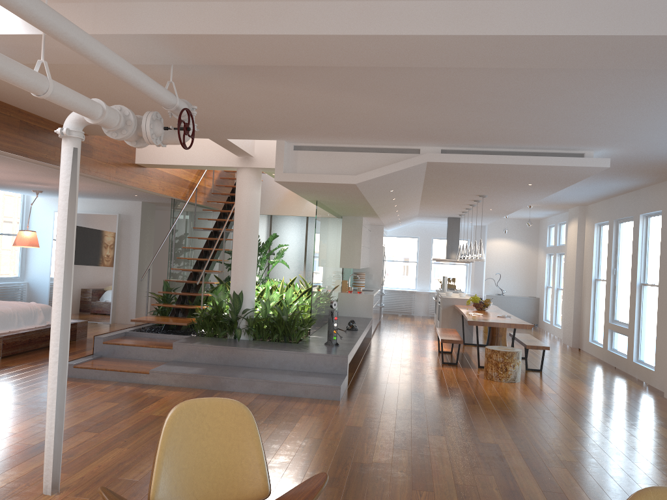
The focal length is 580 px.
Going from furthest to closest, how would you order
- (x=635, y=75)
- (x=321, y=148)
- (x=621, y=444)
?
1. (x=321, y=148)
2. (x=621, y=444)
3. (x=635, y=75)

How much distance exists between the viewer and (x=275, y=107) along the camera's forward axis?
480 centimetres

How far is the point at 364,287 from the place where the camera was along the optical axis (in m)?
12.7

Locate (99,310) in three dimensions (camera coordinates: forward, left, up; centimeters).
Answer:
(1093, 443, -114)

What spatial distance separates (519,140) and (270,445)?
143 inches

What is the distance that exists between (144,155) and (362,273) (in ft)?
20.3

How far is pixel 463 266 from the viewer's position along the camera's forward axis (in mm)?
15756

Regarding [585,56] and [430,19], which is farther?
[585,56]

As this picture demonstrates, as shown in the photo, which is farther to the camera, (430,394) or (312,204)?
(312,204)

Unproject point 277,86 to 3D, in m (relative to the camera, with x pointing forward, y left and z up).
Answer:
(4.22, 0.41, 1.19)

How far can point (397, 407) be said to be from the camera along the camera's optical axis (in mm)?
5822

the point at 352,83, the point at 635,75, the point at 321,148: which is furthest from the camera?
the point at 321,148

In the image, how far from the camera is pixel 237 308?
7312 millimetres

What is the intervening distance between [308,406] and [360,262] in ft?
17.8

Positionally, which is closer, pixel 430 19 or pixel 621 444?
pixel 430 19

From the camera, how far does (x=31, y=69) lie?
2723 mm

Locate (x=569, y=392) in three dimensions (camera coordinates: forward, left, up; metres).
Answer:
(6.96, -2.84, -1.72)

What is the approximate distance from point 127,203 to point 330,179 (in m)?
6.29

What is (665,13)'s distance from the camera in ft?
9.03

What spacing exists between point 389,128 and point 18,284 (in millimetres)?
8828

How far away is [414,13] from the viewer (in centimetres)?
291

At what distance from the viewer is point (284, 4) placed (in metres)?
3.00

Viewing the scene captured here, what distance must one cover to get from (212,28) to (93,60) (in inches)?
24.9
